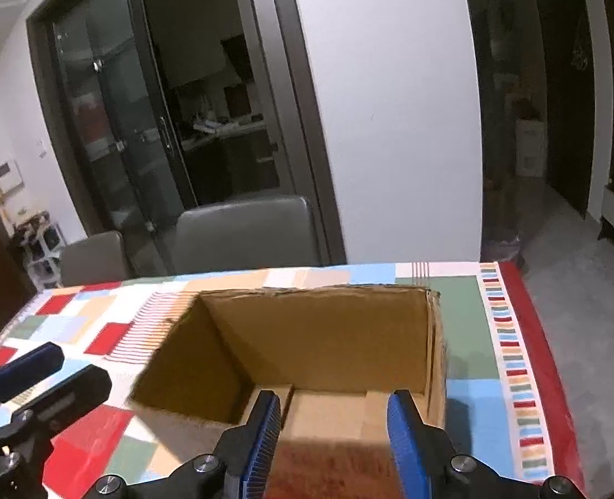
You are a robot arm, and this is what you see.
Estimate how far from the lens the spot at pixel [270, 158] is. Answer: 3425 mm
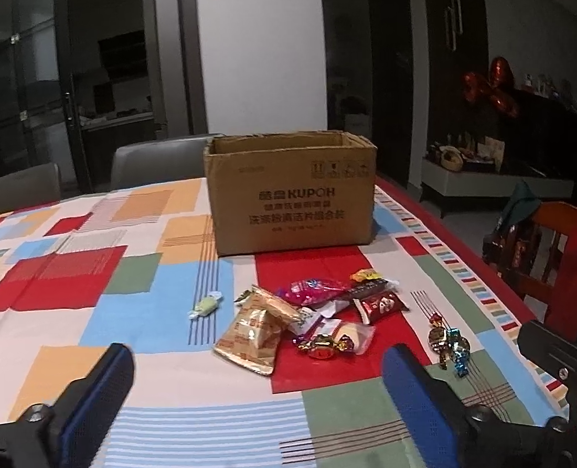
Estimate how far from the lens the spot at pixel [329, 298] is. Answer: 349 mm
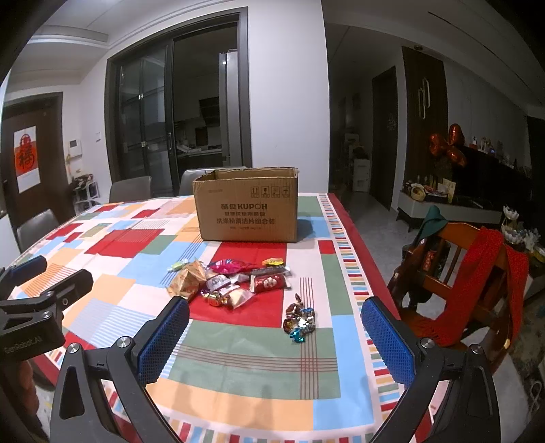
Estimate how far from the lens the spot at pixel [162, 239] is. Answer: 523 mm
